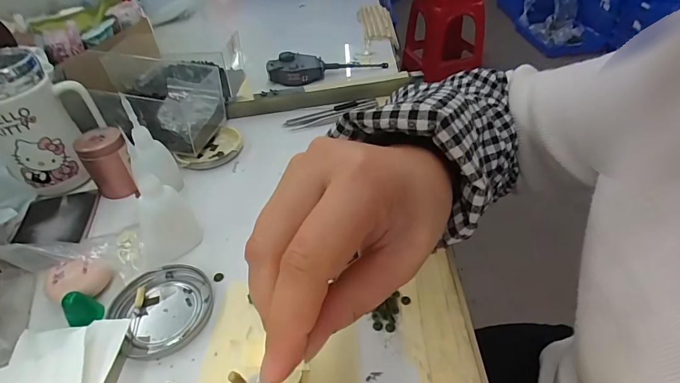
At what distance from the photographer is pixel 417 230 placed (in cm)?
16.4

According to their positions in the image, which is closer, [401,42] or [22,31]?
[22,31]

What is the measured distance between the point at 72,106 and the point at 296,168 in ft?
1.258

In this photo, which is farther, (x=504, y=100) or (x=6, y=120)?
(x=6, y=120)

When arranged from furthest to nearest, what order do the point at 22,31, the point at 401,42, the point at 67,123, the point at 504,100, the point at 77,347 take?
1. the point at 401,42
2. the point at 22,31
3. the point at 67,123
4. the point at 504,100
5. the point at 77,347

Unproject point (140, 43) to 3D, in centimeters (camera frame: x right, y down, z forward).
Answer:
(-32.7, -24.3, 63.3)

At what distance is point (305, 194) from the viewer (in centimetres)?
14.8

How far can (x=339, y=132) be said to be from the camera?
0.715ft

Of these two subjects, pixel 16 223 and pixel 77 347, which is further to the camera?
pixel 16 223

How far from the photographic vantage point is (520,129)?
1.026ft

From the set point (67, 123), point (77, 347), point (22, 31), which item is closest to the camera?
point (77, 347)

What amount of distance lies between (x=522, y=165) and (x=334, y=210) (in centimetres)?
24.8

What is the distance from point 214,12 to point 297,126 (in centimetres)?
72.7

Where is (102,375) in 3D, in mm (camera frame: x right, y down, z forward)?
(-158, 122, 256)

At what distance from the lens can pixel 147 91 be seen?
514 millimetres

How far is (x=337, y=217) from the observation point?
5.28 inches

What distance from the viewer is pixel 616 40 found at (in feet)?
7.047

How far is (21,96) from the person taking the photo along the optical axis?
362 mm

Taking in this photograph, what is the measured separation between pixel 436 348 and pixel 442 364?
0.011 metres

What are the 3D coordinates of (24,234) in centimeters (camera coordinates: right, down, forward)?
(-31.0, 4.2, 37.8)

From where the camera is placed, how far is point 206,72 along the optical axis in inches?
18.62

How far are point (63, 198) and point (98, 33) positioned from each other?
0.901ft
